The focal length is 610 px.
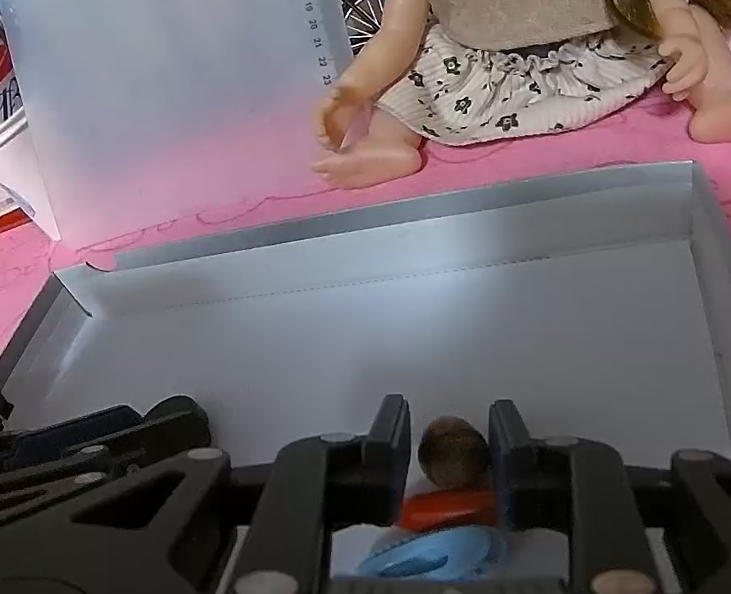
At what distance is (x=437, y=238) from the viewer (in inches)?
8.55

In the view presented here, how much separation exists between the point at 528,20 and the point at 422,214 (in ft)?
0.382

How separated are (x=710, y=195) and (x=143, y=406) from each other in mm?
222

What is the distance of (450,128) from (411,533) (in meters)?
0.204

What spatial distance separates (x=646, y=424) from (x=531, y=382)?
0.038m

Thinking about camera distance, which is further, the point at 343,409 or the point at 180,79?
the point at 180,79

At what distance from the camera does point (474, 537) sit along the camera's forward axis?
0.458 feet

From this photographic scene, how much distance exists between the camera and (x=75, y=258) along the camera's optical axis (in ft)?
1.233

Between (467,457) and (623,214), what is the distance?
0.101 m

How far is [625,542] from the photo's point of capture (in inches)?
2.48

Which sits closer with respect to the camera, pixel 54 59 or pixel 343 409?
pixel 343 409

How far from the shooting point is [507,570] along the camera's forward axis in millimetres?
143

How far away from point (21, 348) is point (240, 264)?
0.124 meters

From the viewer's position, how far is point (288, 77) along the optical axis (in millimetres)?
307

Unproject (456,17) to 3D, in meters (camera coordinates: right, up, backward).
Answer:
(0.041, 0.135, -0.272)

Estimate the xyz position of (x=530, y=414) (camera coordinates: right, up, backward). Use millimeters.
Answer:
(47, -35, -172)

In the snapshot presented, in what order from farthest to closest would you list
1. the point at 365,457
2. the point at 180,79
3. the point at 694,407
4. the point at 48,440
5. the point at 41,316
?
1. the point at 180,79
2. the point at 41,316
3. the point at 48,440
4. the point at 694,407
5. the point at 365,457

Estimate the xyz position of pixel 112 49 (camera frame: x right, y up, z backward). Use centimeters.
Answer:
(-15.6, 14.4, -32.3)

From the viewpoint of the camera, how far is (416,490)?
0.169 m

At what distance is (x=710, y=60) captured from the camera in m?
0.214

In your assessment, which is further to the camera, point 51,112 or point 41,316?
point 51,112

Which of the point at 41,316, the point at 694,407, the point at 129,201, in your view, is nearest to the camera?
the point at 694,407

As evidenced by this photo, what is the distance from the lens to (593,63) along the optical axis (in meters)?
0.257
